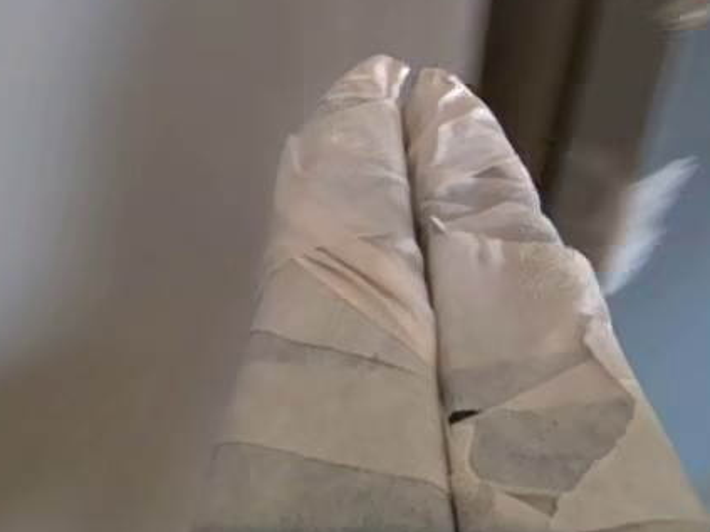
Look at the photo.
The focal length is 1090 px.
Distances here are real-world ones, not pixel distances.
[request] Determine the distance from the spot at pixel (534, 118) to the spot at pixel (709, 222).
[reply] about 0.137 m
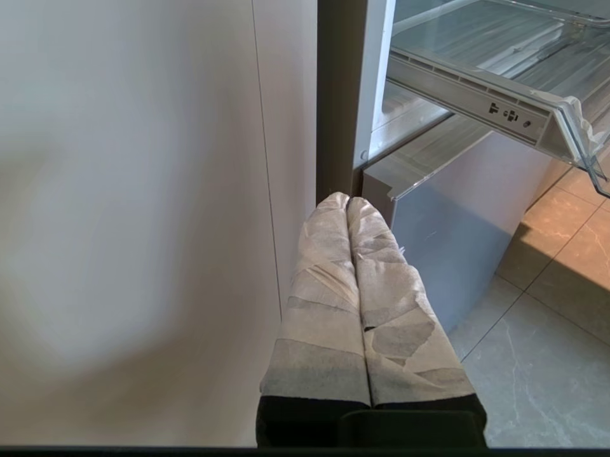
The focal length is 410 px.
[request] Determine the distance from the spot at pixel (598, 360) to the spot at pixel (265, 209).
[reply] about 1.170 m
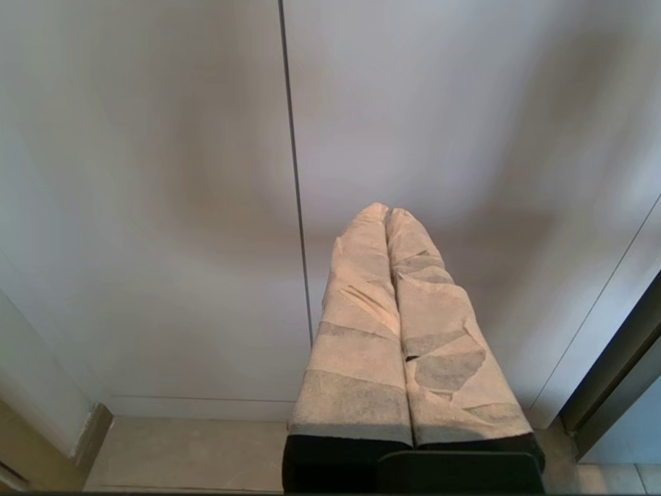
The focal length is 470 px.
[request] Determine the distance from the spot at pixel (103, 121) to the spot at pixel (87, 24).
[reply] about 0.102 m
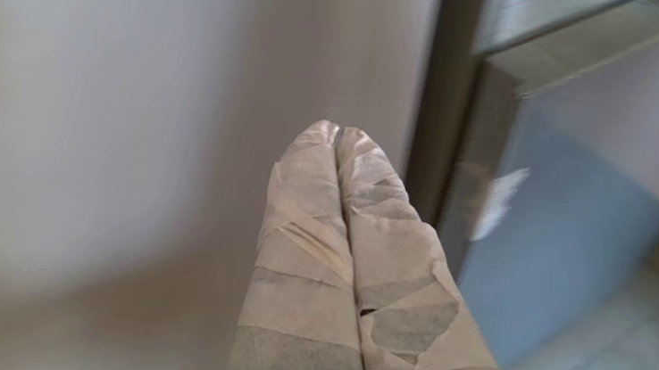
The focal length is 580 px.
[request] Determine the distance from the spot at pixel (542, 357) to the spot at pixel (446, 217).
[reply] about 0.676 m
